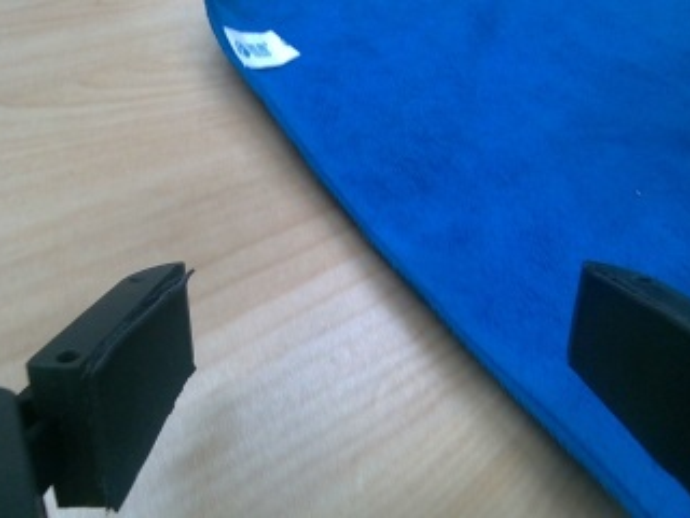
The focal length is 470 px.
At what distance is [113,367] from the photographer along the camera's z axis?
0.065 metres

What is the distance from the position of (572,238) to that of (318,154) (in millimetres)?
102

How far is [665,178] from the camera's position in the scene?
0.679 feet

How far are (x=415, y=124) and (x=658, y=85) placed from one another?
14.4cm

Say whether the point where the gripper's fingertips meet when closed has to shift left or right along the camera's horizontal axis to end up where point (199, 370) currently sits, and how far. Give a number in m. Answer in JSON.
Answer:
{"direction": "left", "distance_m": 0.049}

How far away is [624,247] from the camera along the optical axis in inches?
7.20

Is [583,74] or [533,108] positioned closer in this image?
[533,108]

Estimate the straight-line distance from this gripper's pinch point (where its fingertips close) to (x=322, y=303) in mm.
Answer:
42

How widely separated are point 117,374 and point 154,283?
2.2 centimetres

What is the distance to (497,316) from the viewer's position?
0.157m

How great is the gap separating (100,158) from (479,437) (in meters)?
0.160

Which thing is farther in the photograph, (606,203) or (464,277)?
(606,203)

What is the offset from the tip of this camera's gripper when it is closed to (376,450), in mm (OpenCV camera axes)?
(3, 46, 18)

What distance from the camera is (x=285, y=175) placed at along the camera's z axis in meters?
0.178

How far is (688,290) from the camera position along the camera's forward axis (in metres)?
0.177

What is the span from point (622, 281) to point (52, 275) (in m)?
0.153

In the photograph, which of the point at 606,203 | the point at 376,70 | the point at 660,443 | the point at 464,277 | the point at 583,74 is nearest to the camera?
the point at 660,443

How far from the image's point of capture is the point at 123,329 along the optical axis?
7.0 centimetres

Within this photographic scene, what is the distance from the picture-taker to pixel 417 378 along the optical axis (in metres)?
0.145

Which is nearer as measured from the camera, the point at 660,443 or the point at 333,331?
the point at 660,443

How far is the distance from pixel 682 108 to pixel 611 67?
0.040m

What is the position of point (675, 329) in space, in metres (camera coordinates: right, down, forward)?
(0.052, 0.011, 0.075)

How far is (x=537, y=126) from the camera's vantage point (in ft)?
0.697

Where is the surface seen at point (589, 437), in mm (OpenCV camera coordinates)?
(73, 53, 140)

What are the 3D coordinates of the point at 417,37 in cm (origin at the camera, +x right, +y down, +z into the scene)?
(3.5, -10.9, 23.2)

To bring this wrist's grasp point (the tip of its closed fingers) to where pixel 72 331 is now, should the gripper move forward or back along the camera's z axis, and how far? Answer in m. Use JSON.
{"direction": "back", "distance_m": 0.046}

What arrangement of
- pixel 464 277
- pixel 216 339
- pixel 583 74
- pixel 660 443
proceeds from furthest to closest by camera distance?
1. pixel 583 74
2. pixel 464 277
3. pixel 216 339
4. pixel 660 443
